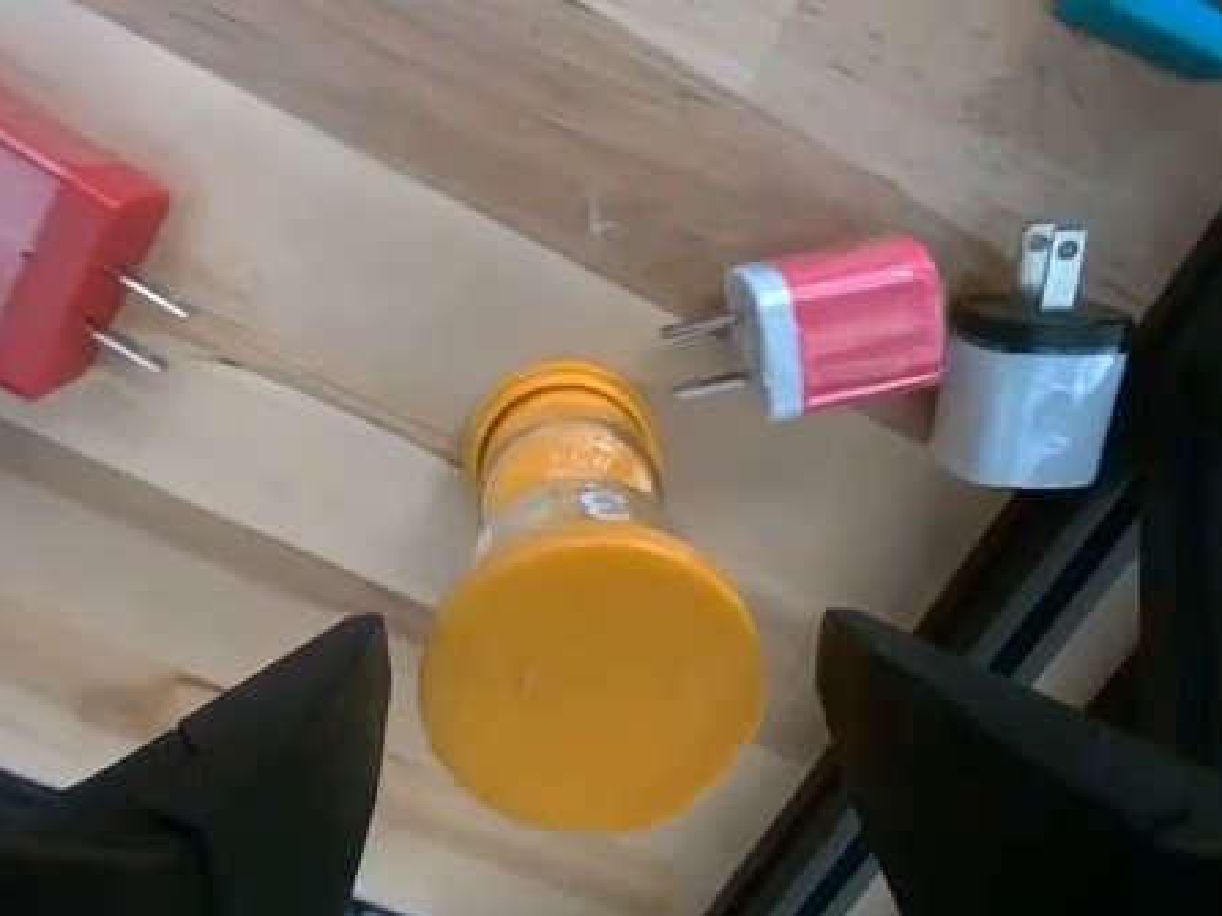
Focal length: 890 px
Vertically in the frame, which direction is the pink plug seen at x=840, y=326 from the orange-capped hourglass: down or up?

up

Which horizontal direction should the pink plug seen at x=840, y=326 be moved so that it is in the centre of the image, not off to one side?

left

Would you say the orange-capped hourglass is wider than 20 mm?

Yep.

Regarding the picture, is the grey plug seen at x=1032, y=400 down or up from the orange-capped hourglass?

up

With respect to the orange-capped hourglass, is the pink plug seen at x=840, y=326 on the right or the left as seen in the photo?

right

Relative position in the image: is the grey plug seen at x=1032, y=400 right or left of the pink plug seen at x=840, y=326?

right

With the orange-capped hourglass as the destination, does the pink plug seen at x=840, y=326 travel closer to the camera or farther from the camera?

closer

Is the orange-capped hourglass supposed to come closer to the camera or go farther from the camera to get to the grey plug seen at x=1032, y=400?

farther

